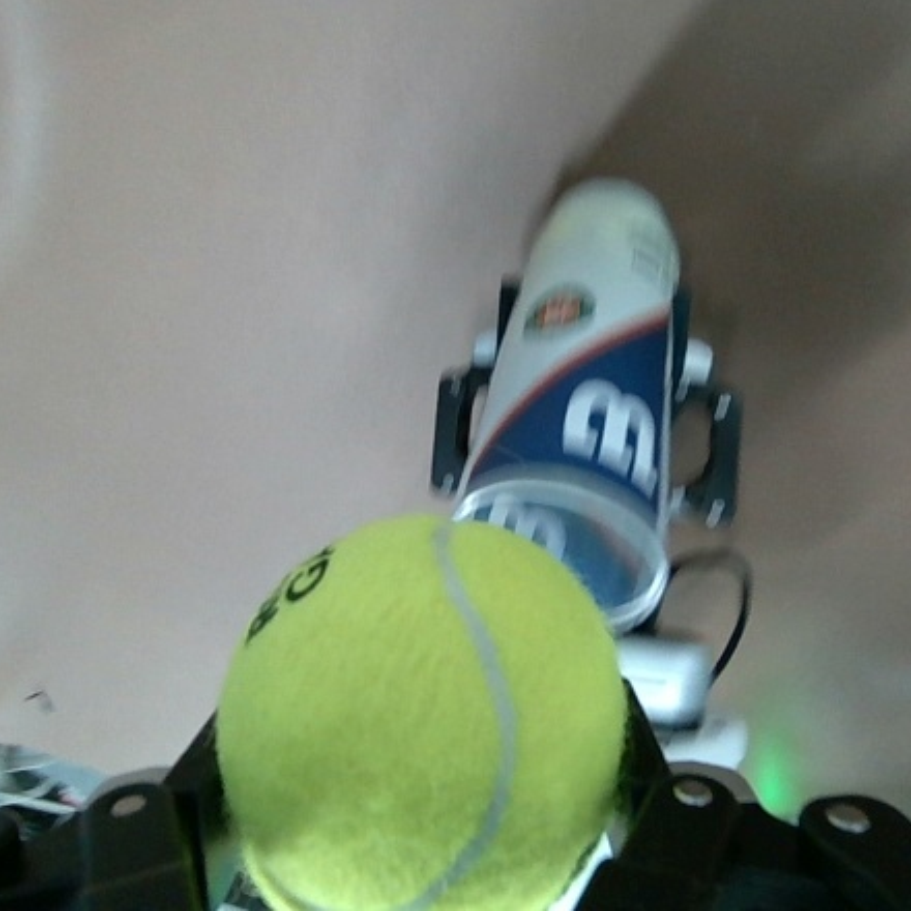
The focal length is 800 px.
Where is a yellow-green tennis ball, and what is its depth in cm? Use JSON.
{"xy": [423, 709], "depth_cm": 10.0}
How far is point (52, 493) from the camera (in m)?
0.697
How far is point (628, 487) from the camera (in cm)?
25.1
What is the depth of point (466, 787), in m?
0.098
